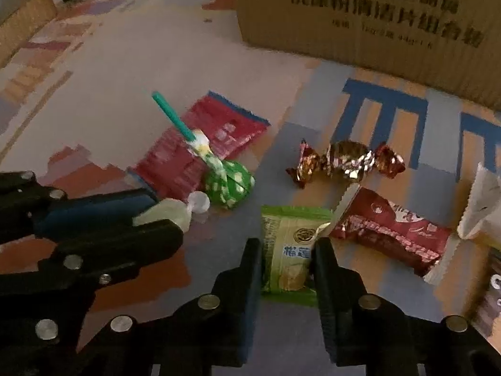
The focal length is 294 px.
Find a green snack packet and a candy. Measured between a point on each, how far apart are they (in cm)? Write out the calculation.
Green snack packet: pixel (288, 263), depth ≈ 11.2 cm
Candy: pixel (165, 214), depth ≈ 11.9 cm
Offset across the image ≈ 5.7 cm
Depth offset = 11.9 - 11.2 = 0.7 cm
Distance = √(offset across the image² + depth offset²) = √(5.7² + 0.7²) = 5.7 cm
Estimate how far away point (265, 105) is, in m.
0.200
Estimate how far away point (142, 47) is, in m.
0.276
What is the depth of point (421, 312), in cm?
11.6
